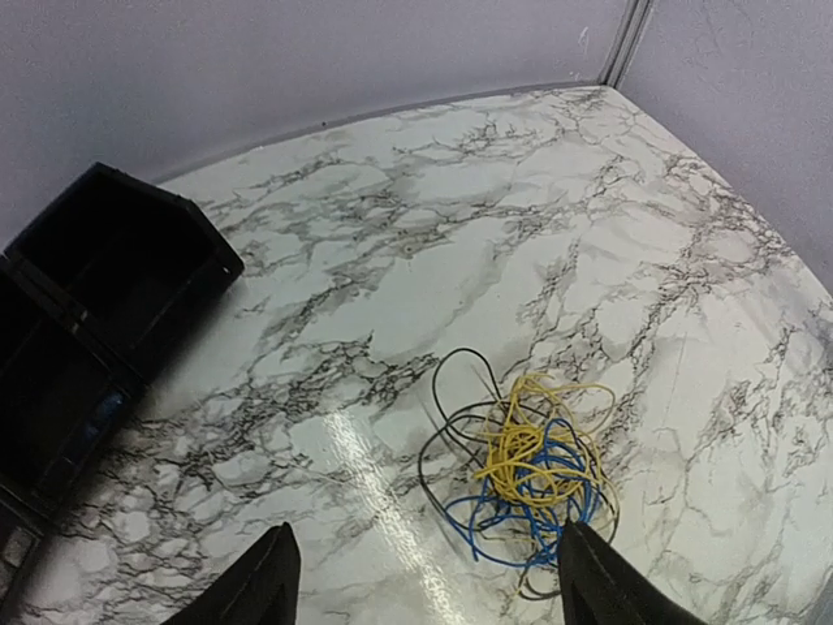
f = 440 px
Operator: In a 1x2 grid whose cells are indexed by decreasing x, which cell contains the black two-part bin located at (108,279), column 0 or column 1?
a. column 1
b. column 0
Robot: a.
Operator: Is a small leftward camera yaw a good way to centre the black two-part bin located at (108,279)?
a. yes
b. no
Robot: a.
